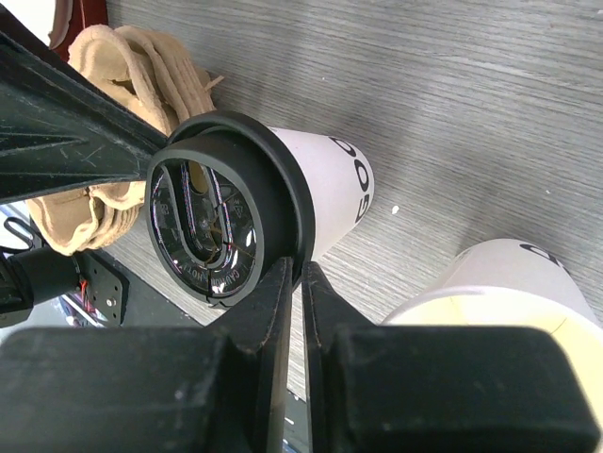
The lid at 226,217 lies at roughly 0.147 metres from the camera.
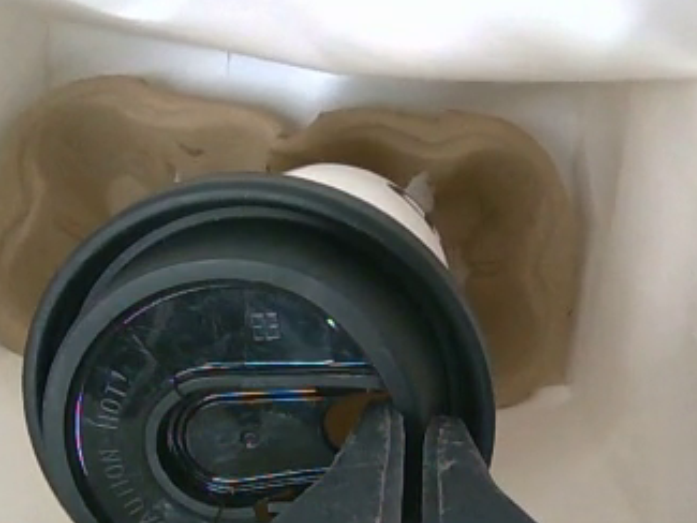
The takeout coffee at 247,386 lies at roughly 0.142 metres from the camera.
